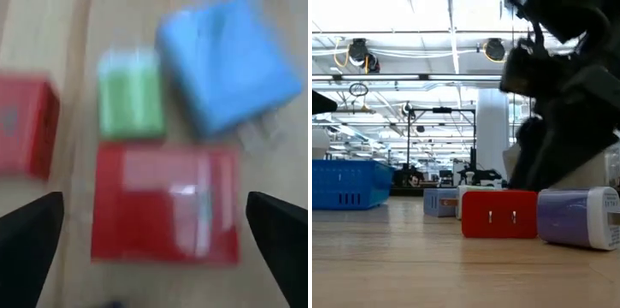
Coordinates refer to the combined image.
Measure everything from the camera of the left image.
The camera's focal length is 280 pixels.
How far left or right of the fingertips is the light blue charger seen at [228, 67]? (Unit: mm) Right 30 mm.
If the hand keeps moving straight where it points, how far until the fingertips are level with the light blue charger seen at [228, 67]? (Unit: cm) 2.0 cm.
